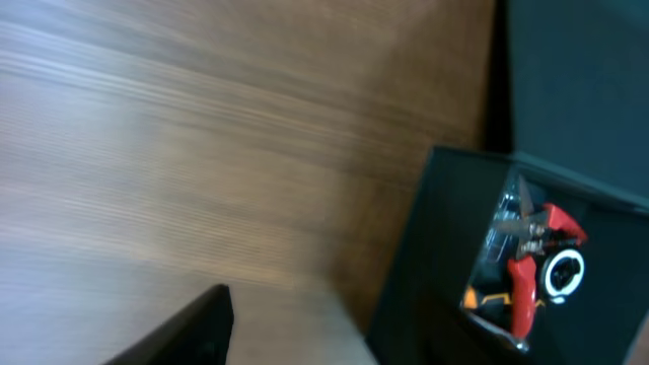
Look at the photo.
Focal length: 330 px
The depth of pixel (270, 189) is 24.0 cm.
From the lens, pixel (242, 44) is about 21.5 cm away.
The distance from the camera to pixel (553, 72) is 23.0 cm.
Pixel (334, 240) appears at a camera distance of 26.3 cm.
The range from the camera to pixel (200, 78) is 21.2 cm.
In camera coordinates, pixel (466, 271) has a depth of 20.3 cm.
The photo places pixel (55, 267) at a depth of 21.0 cm.
